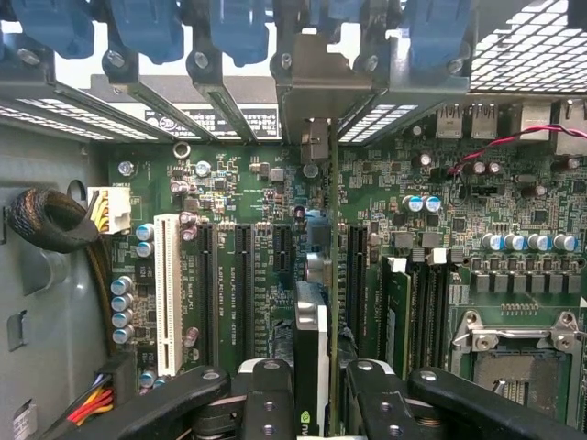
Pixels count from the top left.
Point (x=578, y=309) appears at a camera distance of 206 mm.
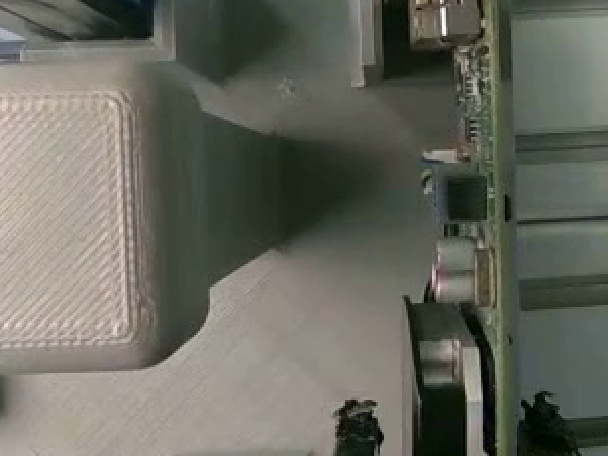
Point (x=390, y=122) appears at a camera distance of 211 mm.
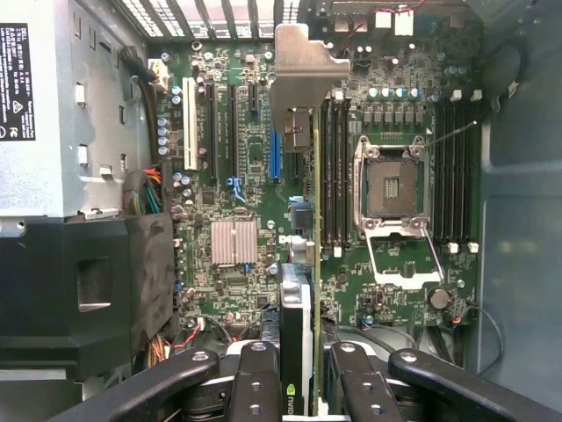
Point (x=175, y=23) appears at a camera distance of 296 mm.
